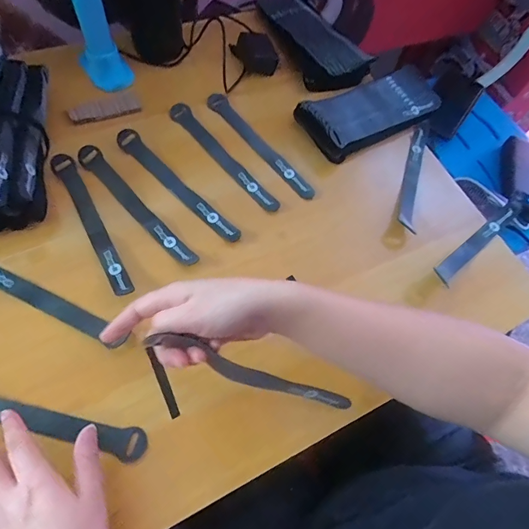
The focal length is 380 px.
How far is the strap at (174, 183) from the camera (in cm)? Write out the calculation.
Edges: (119, 132), (234, 242)
True size ≈ 18.7 cm
Apparent size = √((234 − 119)² + (242 − 132)²) = 159 px
Distance = focal length × true size / apparent size = 380 × 18.7 / 159 = 44.7 cm
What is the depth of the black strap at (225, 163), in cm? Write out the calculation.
Edges: (173, 105), (277, 210)
True size ≈ 18.4 cm
Apparent size = √((277 − 173)² + (210 − 105)²) = 148 px
Distance = focal length × true size / apparent size = 380 × 18.4 / 148 = 47.2 cm
